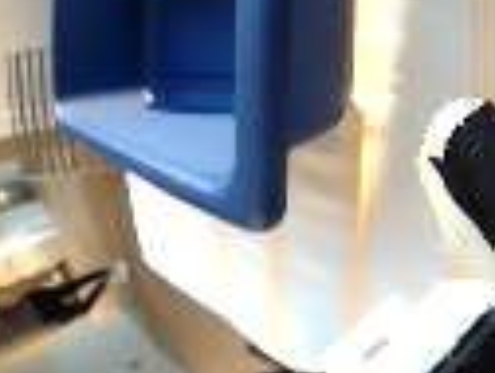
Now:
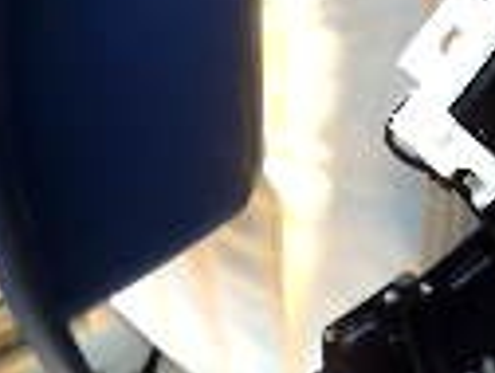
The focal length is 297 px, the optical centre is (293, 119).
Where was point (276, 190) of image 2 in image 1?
[362, 109]
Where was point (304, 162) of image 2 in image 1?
[385, 87]
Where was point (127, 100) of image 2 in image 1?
[310, 12]
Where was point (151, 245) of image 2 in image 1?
[306, 117]
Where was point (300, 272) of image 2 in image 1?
[375, 179]
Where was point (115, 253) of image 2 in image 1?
[293, 112]
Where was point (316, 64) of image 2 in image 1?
[398, 17]
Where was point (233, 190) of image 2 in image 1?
[340, 101]
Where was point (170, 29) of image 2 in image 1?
out of view
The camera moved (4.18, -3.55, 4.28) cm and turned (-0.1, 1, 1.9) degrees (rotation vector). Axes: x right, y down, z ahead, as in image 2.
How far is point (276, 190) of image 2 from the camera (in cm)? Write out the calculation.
Match in image 1: (362, 109)
Lens distortion: small
Corrected for the turn = (362, 109) rotated by (0.1, -1, -1.9) degrees = (356, 106)
Shift in y = 106 − 190 = -84 px
Pixels from centre = 106 − 119 = -13 px
Depth = (focal length × move down − pixels from centre × move ahead) ÷ shift = (297 × (-3.55) − (-13) × 4.28) ÷ (-84) = (-1054.35 − (-55.64)) ÷ (-84) = -998.71 ÷ (-84) = 11.9 cm
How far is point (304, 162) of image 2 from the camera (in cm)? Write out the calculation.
Match in image 1: (385, 87)
Lens distortion: small
Corrected for the turn = (385, 87) rotated by (0.1, -1, -1.9) degrees = (378, 84)
Shift in y = 84 − 162 = -78 px
Pixels from centre = 84 − 119 = -35 px
Depth = (focal length × move down − pixels from centre × move ahead) ÷ shift = (297 × (-3.55) − (-35) × 4.28) ÷ (-78) = (-1054.35 − (-149.8)) ÷ (-78) = -904.55 ÷ (-78) = 11.6 cm
